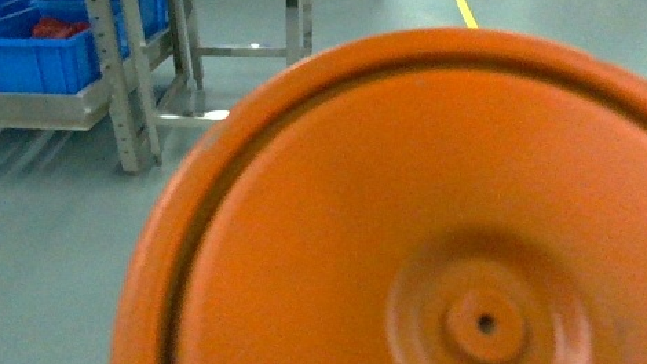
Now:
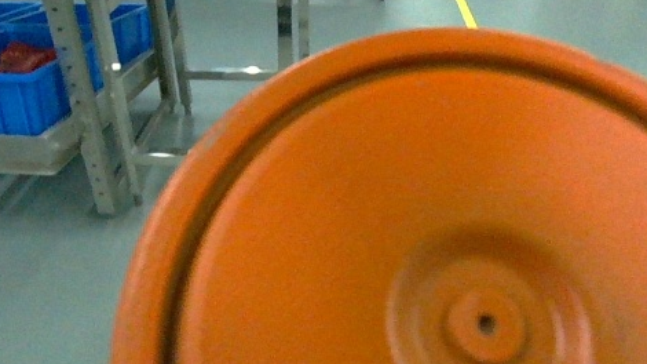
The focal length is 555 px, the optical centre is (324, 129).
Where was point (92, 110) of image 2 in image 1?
[120, 75]
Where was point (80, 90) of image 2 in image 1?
[110, 56]
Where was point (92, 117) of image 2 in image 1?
[120, 82]
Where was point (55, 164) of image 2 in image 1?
[88, 121]
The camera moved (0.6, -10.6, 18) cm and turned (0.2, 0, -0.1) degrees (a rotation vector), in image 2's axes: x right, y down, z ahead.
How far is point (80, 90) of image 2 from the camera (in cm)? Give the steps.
Match in image 1: (110, 56)
Lens distortion: small
Without the rotation = (110, 56) rotated by (-0.2, 0, 0.1) degrees = (110, 58)
Disparity in y = 58 - 90 = -32 px
Pixels from centre = 58 - 129 = -71 px
Depth = (focal length · move down - pixels from centre · move ahead) / disparity = (555 · (-10.6) - (-71) · 18) / (-32) = (-5883 - (-1278)) / (-32) = -4605 / (-32) = 143.9 cm
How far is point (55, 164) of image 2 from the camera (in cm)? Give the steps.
Match in image 1: (88, 121)
Lens distortion: small
Without the rotation = (88, 121) rotated by (-0.2, 0, 0.1) degrees = (88, 123)
Disparity in y = 123 - 164 = -41 px
Pixels from centre = 123 - 129 = -6 px
Depth = (focal length · move down - pixels from centre · move ahead) / disparity = (555 · (-10.6) - (-6) · 18) / (-41) = (-5883 - (-108)) / (-41) = -5775 / (-41) = 140.9 cm
